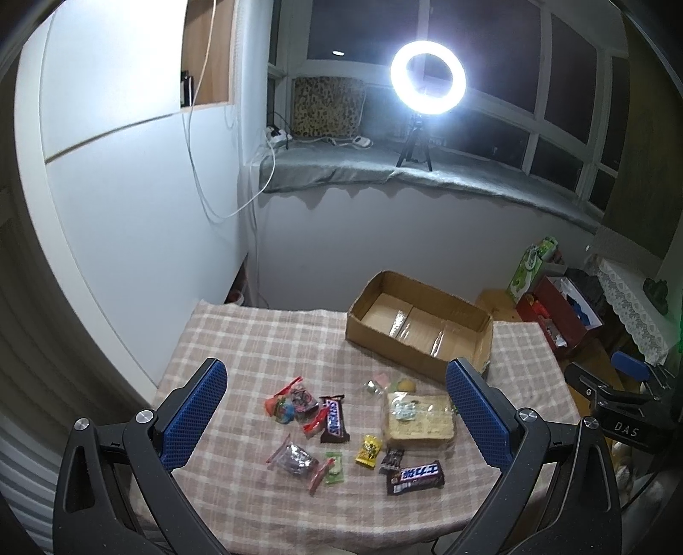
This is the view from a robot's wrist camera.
Checking: how far is the surface at column 480, row 230 from my camera right now? No need to be exact.
=> 845 mm
Locate a checked tablecloth and estimate the distance from the camera (millimeters). Write None for anything that's not in the picture.
=> column 256, row 342, 457 mm
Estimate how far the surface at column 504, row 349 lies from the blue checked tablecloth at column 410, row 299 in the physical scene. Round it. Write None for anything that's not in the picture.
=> None
